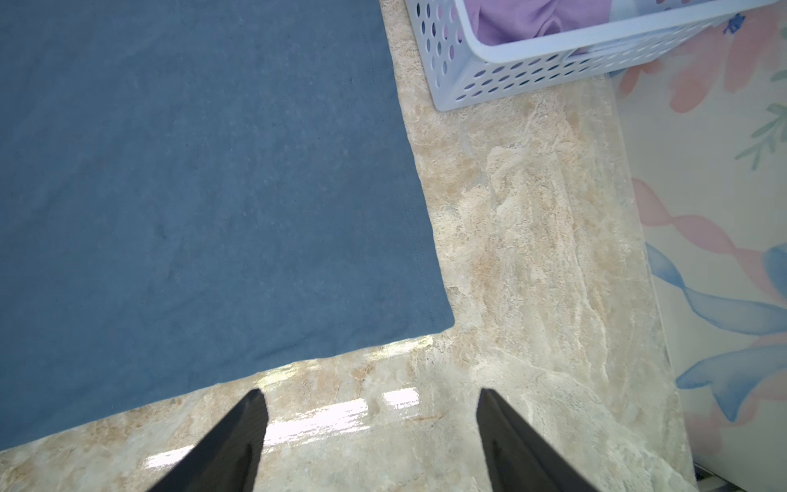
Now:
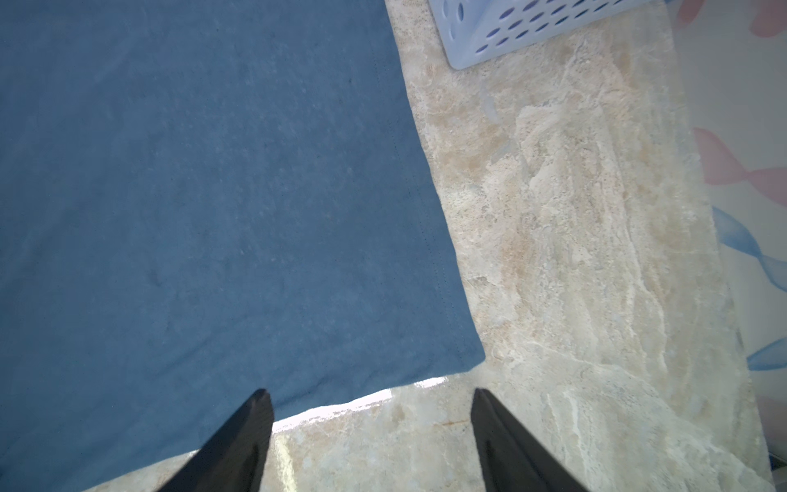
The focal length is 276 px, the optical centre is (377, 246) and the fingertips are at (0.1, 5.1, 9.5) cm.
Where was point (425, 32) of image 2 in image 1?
[416, 78]
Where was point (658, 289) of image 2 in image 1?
[601, 308]
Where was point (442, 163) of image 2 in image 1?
[425, 186]
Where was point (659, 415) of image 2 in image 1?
[601, 420]
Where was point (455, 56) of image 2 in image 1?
[439, 100]
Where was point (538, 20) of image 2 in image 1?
[506, 80]
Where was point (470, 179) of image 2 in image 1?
[448, 202]
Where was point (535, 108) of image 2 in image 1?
[503, 149]
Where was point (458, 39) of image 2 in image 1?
[442, 87]
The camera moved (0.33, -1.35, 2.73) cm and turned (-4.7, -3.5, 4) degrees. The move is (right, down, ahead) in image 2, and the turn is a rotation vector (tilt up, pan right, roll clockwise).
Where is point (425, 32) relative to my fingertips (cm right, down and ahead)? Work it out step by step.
Same point in image 1: (416, 78)
Lens distortion: small
Corrected for the turn = (416, 78) rotated by (4.7, 3.5, -4) degrees = (423, 40)
Disparity in y = 40 - 32 = 8 px, too small to triangulate
Depth by eye ≈ 20.9 cm
Right of the camera ≈ 3.7 cm
Down from the camera ≈ -15.2 cm
Offset = (right, down, depth) - fingertips = (3.7, -15.2, 20.9) - (0.1, 5.1, 9.5) = (3.6, -20.3, 11.4) cm
Between the fingers? no
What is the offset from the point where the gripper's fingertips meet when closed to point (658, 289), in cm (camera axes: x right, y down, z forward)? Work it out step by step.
Same point in image 1: (601, 308)
Lens distortion: small
Corrected for the turn = (601, 308) rotated by (4.7, 3.5, -4) degrees = (630, 270)
Disparity in x = 630 - 658 = -28 px
Pixels from centre = 630 - 377 = 253 px
Depth = (focal length * move right - pixels from centre * move ahead) / disparity = (276 * 0.33 - 253 * 2.73) / (-28) = (91.08 - 690.69) / (-28) = -599.61 / (-28) = 21.4 cm
Right of the camera ≈ 21.9 cm
Down from the camera ≈ 3.1 cm
Offset = (right, down, depth) - fingertips = (21.9, 3.1, 21.4) - (0.1, 5.1, 9.5) = (21.8, -2.0, 11.9) cm
Between the fingers? no
